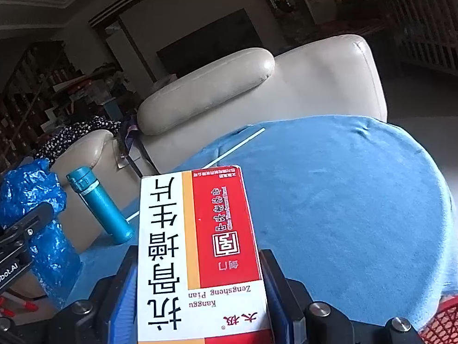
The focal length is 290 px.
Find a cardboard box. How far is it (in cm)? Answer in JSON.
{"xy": [201, 304], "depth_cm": 9.1}
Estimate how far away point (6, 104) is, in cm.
290.1
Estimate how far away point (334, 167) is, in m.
0.553
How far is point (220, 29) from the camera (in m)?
4.322
